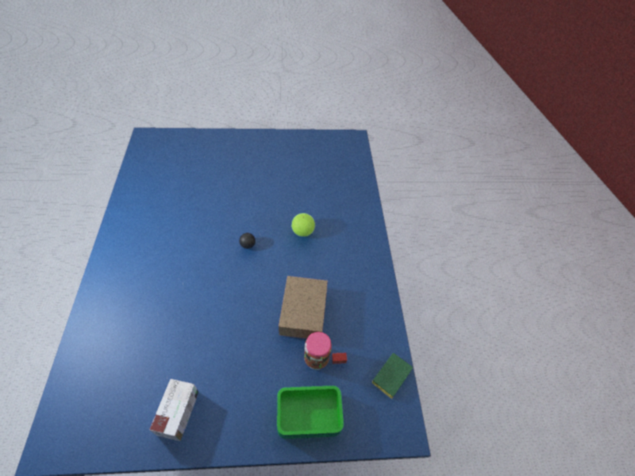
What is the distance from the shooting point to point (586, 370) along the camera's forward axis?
1969 mm

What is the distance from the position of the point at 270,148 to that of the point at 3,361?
1563 millimetres

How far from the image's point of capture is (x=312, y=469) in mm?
1655

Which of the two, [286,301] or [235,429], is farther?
[286,301]

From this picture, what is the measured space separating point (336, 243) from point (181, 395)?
0.701 meters

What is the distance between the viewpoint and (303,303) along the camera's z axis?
122.1 centimetres

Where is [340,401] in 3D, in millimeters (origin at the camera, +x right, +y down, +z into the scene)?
(60, 434, 1067)

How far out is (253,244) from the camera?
1.384 meters

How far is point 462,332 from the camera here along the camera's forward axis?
2057 millimetres

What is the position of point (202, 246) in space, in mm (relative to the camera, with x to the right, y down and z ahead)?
(-400, 29, 1404)

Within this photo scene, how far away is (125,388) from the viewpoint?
1.108 m

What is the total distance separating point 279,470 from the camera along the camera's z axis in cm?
164.5

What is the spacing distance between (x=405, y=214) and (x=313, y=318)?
58.46 inches

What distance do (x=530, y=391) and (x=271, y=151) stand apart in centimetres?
162.9

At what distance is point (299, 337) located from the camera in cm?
122.1

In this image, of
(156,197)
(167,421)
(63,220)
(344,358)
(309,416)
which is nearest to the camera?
(167,421)

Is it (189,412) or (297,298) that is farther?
(297,298)
